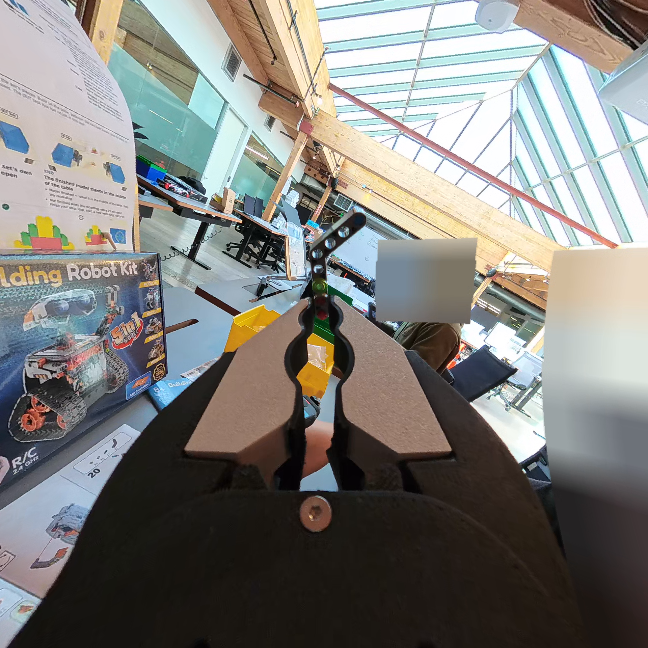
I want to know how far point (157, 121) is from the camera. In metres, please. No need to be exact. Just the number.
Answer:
4.21
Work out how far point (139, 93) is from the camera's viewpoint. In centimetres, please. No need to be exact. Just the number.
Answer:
380
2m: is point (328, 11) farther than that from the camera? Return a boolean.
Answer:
True
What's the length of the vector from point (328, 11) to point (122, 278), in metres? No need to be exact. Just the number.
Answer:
6.41
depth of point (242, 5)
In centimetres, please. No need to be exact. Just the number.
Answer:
410
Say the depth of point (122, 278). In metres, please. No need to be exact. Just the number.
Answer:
0.38
